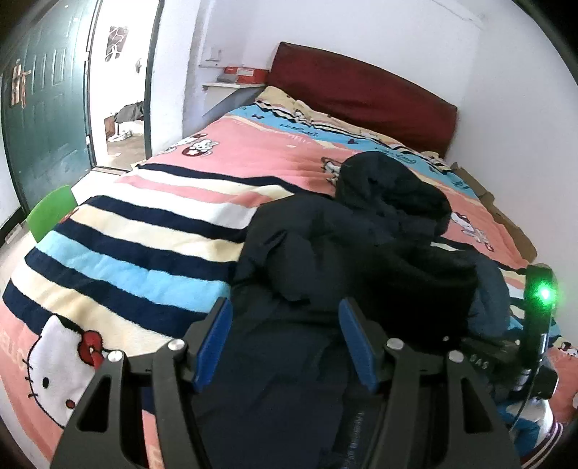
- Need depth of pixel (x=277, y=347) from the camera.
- approximately 183 mm
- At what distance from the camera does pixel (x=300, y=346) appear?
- approximately 188 mm
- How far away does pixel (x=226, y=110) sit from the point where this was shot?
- approximately 1201 mm
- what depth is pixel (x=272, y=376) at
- approximately 158 mm
